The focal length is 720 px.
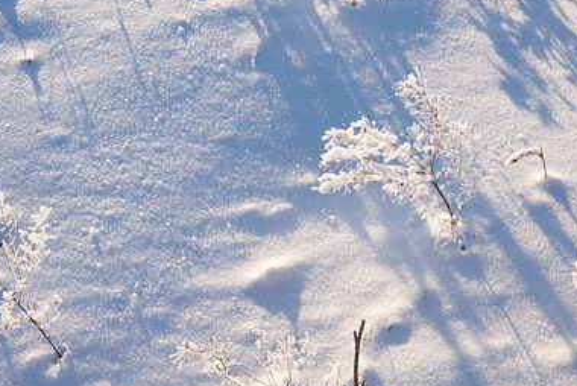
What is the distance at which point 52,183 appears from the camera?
401cm

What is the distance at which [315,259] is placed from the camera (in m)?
3.64

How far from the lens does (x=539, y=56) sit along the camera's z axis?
449cm

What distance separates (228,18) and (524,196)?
89.0 inches

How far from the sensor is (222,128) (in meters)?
4.25

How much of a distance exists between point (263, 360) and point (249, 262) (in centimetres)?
56

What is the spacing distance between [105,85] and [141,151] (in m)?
0.60

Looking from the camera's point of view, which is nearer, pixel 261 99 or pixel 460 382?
pixel 460 382

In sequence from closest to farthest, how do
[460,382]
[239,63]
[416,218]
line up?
[460,382] → [416,218] → [239,63]

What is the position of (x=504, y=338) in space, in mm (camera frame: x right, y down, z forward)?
(981, 657, 3301)

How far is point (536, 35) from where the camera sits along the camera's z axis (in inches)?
182

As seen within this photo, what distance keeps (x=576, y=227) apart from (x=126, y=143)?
250cm

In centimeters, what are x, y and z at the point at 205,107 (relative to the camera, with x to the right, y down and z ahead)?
(-50, -52, 436)

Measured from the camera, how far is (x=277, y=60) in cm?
459

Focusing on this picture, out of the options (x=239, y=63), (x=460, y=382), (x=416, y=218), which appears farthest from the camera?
(x=239, y=63)

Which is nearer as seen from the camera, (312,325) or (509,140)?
(312,325)

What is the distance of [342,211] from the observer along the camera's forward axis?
3835 mm

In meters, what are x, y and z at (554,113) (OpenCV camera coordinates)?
(1.55, -0.46, 4.18)

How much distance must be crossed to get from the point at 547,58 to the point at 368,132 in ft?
5.39

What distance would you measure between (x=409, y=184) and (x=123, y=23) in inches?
92.7

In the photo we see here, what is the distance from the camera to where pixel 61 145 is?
13.7 feet

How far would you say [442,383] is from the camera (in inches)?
125

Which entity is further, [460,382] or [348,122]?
[348,122]
